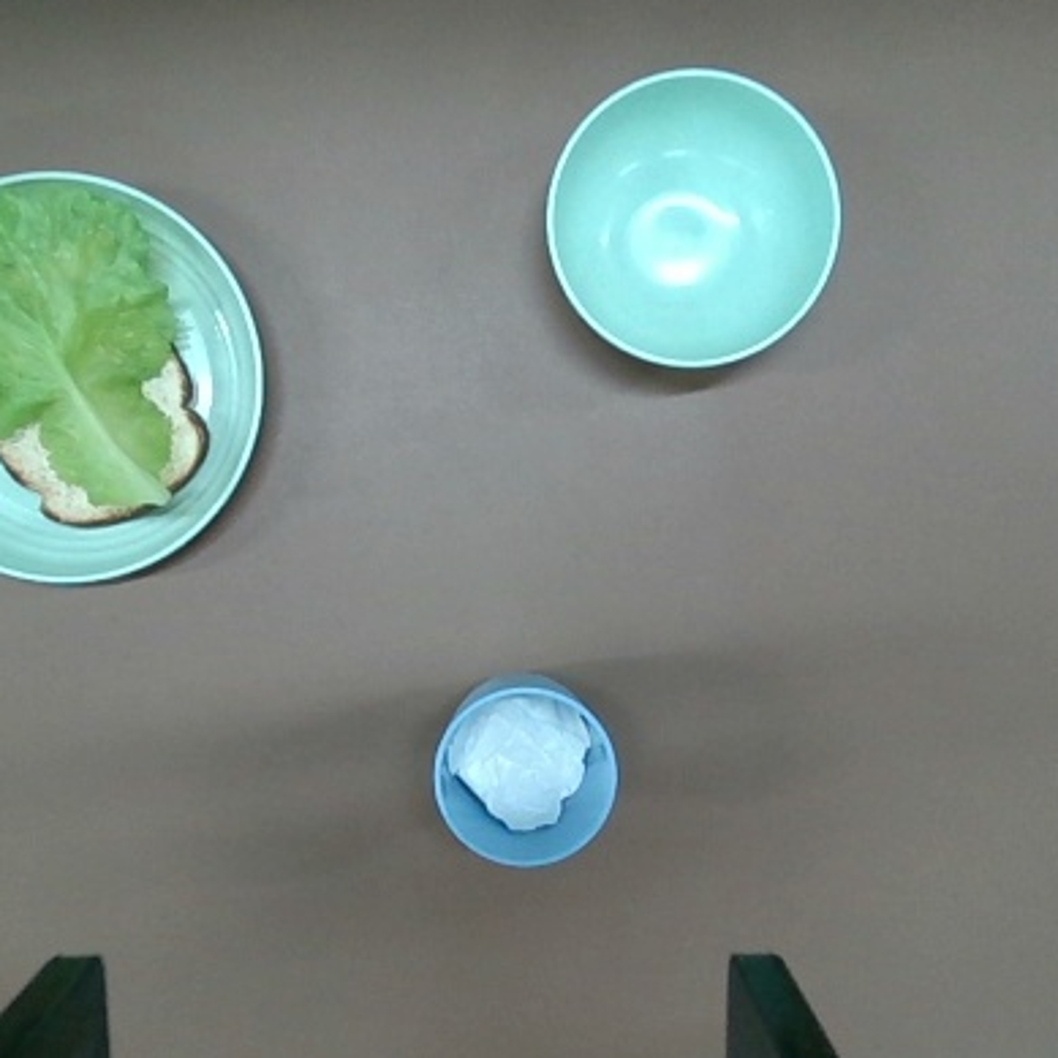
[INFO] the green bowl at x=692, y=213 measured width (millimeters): 136
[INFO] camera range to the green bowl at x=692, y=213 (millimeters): 522
